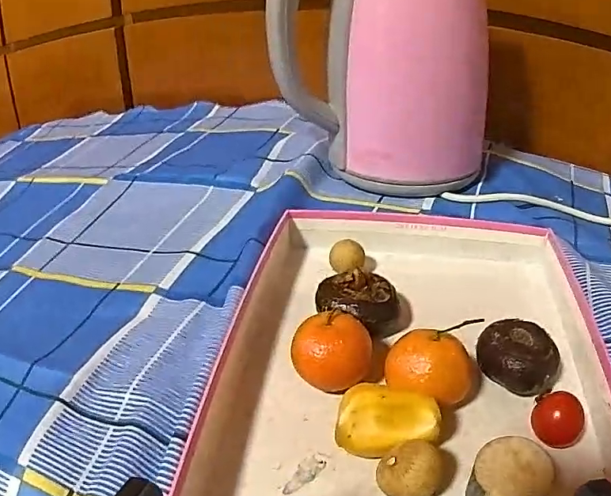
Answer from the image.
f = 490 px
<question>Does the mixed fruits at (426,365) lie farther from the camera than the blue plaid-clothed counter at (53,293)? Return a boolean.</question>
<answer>False</answer>
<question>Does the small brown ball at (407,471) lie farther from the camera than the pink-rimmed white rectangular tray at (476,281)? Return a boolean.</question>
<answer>False</answer>
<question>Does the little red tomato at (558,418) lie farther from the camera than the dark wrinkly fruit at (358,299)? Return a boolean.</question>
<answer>False</answer>
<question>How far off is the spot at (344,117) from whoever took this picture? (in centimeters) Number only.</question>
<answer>40.2</answer>
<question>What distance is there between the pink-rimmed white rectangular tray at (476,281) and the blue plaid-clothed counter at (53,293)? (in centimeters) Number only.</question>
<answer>30.4</answer>
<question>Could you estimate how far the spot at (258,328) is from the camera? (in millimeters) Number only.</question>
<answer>265</answer>
